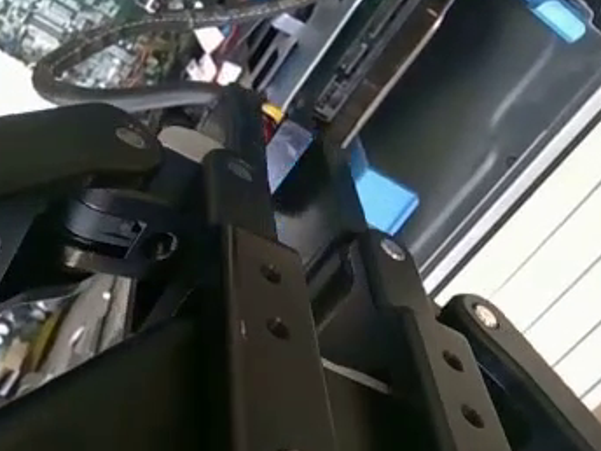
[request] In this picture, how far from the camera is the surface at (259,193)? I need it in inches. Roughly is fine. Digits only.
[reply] 5
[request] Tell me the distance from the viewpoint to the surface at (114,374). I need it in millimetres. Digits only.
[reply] 78
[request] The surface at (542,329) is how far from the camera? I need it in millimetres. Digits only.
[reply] 476
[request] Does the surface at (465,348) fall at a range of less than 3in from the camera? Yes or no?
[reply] No
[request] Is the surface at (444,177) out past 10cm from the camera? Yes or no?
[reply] Yes
